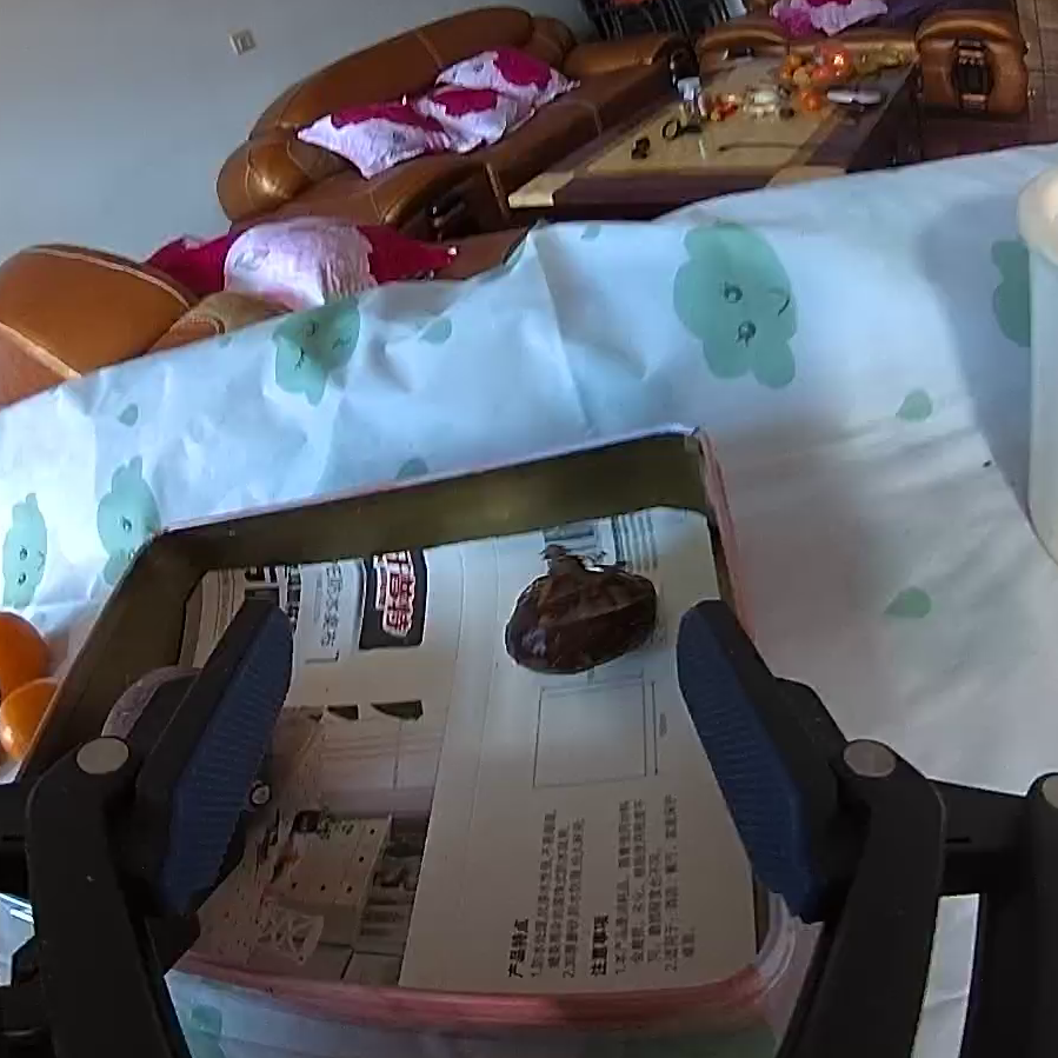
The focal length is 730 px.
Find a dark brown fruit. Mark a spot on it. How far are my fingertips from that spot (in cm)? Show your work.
Where the fingertips would meet: pixel (486, 623), depth ≈ 12.9 cm
Dark brown fruit: pixel (581, 614), depth ≈ 19.0 cm
Ahead = object depth - fingertip depth = 19.0 - 12.9 = 6.1 cm
Right of the fingertips ≈ 2.6 cm
Down from the fingertips ≈ 1.5 cm
Straight-line distance = sqrt(ahead^2 + right^2 + down^2) = sqrt(6.1^2 + 2.6^2 + 1.5^2) = 6.8 cm
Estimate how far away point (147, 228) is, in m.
2.403
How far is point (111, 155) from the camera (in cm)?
223.9
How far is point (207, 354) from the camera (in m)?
0.329
